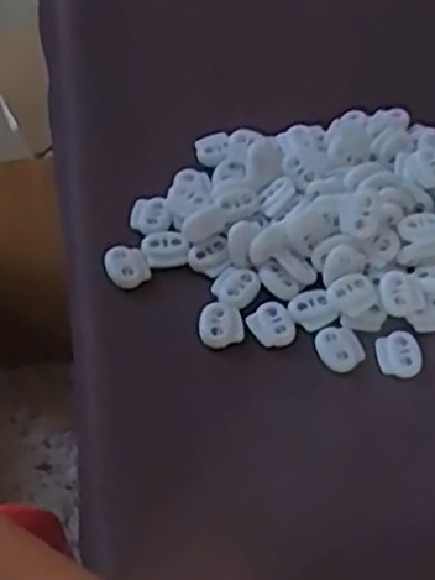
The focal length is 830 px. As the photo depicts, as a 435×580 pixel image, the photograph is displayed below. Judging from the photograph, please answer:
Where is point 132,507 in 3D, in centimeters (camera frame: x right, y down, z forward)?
(-3.6, 9.3, 34.7)

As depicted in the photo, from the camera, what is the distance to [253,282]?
385 millimetres

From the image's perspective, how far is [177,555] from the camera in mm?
335

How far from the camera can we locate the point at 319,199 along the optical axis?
0.402 m

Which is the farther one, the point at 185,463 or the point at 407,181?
the point at 407,181

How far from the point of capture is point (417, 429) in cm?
35.1

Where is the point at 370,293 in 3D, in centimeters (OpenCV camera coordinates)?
(6.9, 0.2, 37.9)

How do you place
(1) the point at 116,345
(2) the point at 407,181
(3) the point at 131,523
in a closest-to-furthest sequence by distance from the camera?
(3) the point at 131,523 → (1) the point at 116,345 → (2) the point at 407,181

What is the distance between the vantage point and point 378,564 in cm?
33.0

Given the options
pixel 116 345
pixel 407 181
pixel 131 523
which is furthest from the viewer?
pixel 407 181

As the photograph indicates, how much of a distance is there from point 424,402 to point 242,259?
10.5 centimetres

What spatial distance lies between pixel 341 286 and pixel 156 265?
8.7cm

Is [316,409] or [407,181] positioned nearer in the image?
[316,409]

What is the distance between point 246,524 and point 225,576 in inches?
0.92

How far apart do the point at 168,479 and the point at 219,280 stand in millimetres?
95

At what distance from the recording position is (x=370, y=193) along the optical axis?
1.303ft

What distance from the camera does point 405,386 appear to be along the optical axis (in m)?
0.360

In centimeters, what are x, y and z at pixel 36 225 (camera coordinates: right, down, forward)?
(-16.7, -5.7, 78.5)

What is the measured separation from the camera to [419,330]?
377 millimetres

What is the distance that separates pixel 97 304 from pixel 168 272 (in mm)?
37

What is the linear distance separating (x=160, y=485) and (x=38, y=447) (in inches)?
21.93

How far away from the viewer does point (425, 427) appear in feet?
1.152

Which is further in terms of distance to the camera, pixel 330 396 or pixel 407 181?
pixel 407 181
